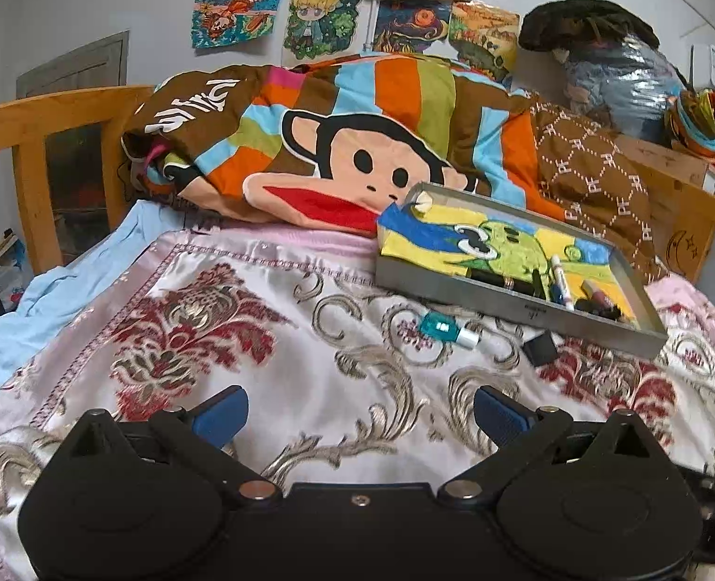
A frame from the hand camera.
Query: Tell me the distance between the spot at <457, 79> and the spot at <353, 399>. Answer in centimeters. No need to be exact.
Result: 71 cm.
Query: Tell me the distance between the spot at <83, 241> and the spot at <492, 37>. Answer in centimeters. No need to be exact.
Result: 223 cm.
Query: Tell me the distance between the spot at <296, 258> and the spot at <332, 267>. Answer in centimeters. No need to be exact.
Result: 4 cm.
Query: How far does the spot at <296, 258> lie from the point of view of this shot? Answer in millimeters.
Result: 389 mm.
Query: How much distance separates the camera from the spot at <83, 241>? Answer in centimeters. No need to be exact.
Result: 153 cm.
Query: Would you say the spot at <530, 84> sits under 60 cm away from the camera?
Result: No.
